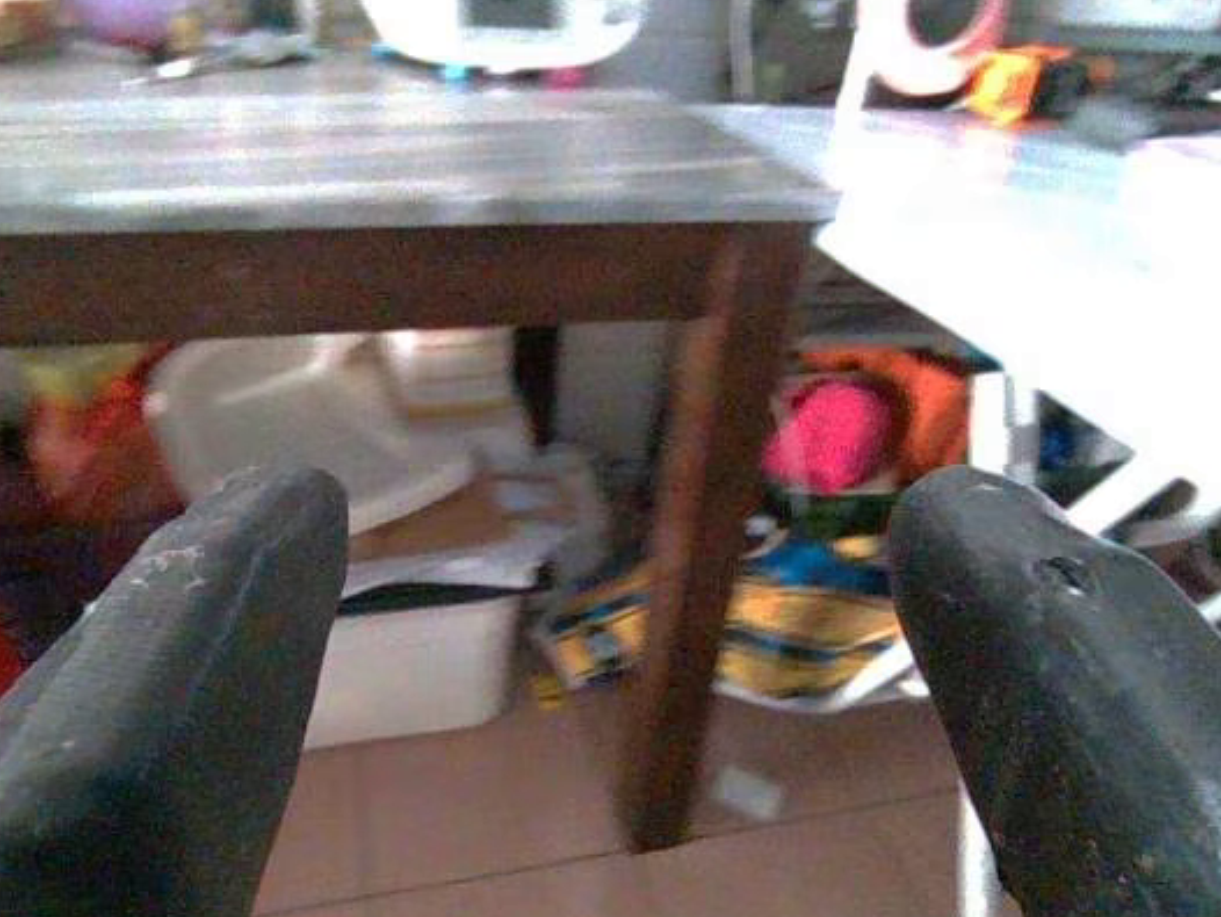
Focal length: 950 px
What does the table leg seen at x=730, y=354 measure across? Round it. Reply in plain English. -> 8 cm or so.
